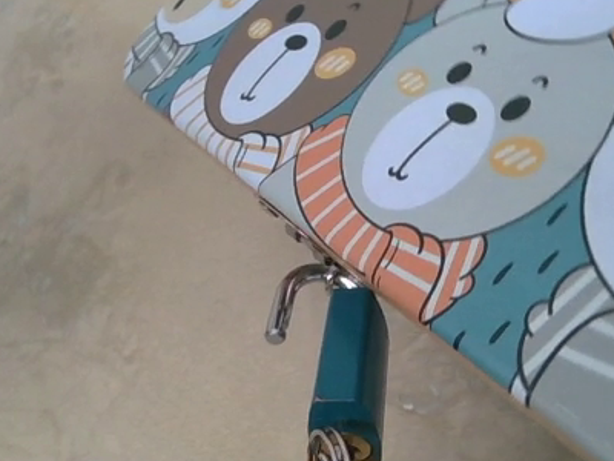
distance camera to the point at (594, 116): 3.2 inches.
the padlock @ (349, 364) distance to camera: 3.9 inches.
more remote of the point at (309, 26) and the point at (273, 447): The point at (273, 447).
